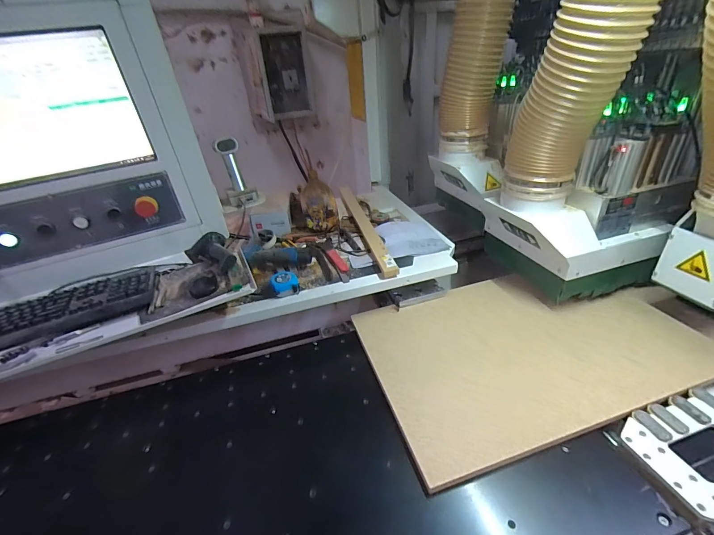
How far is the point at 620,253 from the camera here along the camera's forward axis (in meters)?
0.836

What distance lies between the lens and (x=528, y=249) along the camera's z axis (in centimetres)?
93.7

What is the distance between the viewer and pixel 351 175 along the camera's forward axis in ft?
5.790

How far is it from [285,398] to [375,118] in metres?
1.131

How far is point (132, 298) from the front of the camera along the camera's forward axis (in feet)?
2.279

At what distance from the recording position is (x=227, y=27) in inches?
80.62

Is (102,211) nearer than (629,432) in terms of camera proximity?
No

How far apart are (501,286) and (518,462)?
52.8 centimetres

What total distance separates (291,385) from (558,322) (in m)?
0.683

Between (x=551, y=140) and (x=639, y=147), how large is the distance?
191mm

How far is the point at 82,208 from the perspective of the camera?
0.727 meters

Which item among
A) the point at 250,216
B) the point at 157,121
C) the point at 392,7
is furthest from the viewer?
the point at 392,7

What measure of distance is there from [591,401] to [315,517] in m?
0.561

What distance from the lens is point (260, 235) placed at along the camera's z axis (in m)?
1.099

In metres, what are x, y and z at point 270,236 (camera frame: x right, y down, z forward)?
(-0.282, -0.102, 1.102)

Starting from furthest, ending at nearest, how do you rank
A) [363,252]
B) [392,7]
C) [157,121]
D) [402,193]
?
1. [402,193]
2. [392,7]
3. [363,252]
4. [157,121]

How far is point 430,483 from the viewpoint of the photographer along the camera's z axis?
1.820 feet

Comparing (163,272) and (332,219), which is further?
(332,219)

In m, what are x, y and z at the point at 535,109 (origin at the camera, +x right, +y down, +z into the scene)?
(0.399, -0.352, 0.751)

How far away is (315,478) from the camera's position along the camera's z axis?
59.2 centimetres

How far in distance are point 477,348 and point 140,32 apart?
3.186 ft

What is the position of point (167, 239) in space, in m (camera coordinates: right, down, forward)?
(-0.485, -0.072, 0.862)

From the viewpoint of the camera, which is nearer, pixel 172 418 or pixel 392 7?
pixel 172 418
